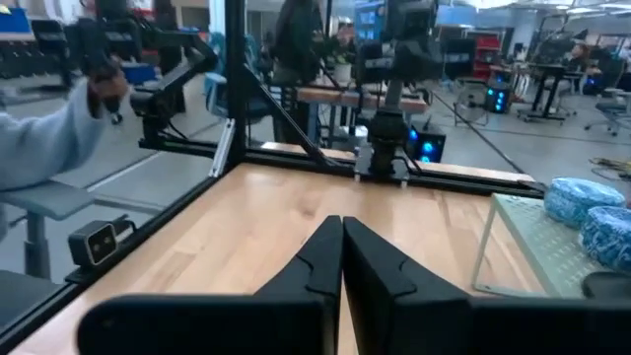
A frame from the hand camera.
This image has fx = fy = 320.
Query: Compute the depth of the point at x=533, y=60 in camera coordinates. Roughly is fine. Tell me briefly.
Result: The point at x=533, y=60 sits about 4.59 m away.
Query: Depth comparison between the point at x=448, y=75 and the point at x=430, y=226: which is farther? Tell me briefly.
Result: The point at x=430, y=226 is more distant.
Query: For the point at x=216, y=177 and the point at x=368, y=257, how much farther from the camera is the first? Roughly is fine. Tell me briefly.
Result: 0.64 m behind.
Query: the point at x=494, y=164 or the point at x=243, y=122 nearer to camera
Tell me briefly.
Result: Looks like the point at x=243, y=122.
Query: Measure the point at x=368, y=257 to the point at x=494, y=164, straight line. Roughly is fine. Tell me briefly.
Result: My estimate is 3.67 m.
